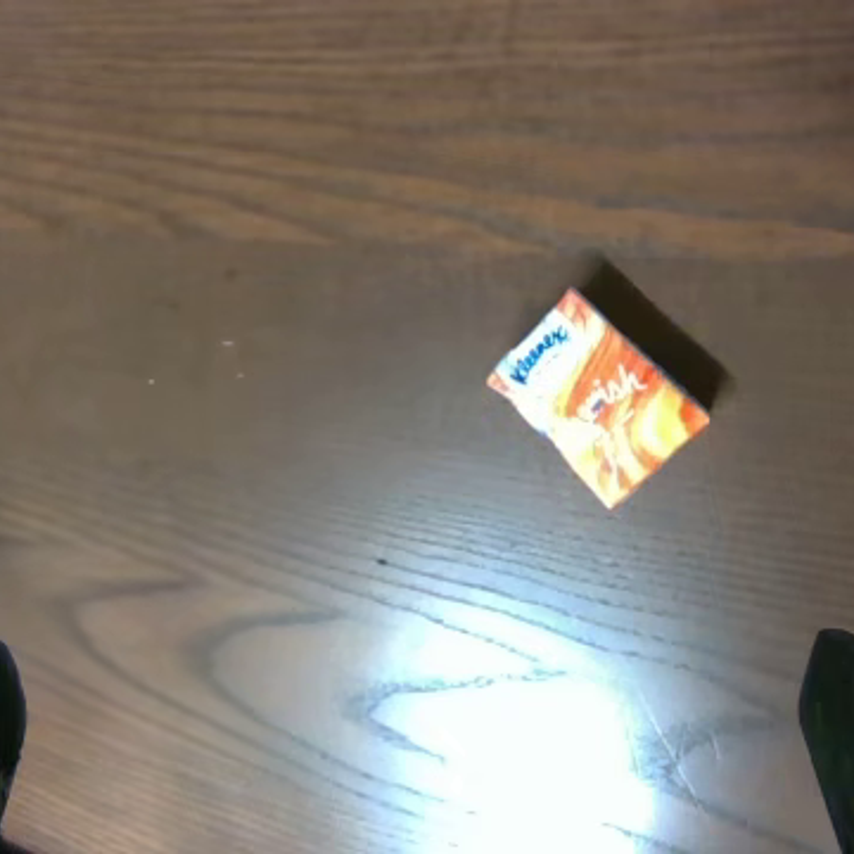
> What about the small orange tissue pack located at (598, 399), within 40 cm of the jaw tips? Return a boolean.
True
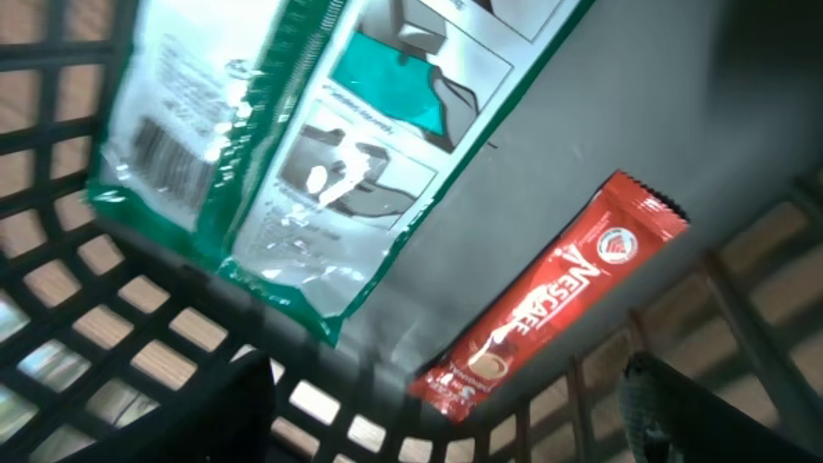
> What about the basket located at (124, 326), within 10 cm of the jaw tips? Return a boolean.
False
